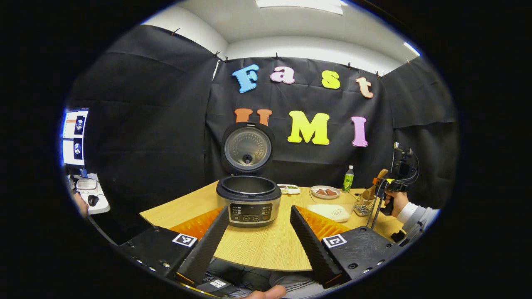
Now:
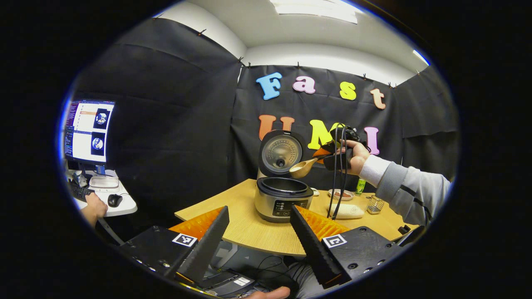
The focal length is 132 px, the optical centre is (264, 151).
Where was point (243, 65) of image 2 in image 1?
[220, 60]
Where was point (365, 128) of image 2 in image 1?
[351, 118]
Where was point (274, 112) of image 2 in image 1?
[251, 105]
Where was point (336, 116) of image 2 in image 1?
[319, 106]
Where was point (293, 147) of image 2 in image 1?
[260, 141]
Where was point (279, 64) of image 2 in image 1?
[256, 57]
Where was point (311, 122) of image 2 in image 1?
[291, 113]
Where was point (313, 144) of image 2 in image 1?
[294, 137]
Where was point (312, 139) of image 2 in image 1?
[292, 132]
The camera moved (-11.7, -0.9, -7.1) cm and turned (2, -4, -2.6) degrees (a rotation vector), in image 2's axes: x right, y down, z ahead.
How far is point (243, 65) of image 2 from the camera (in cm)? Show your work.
Same point in image 1: (220, 60)
Lens distortion: too large to triangulate
Depth: about 122.8 cm
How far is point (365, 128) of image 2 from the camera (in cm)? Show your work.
Same point in image 1: (351, 118)
Lens distortion: too large to triangulate
Depth: about 97.9 cm
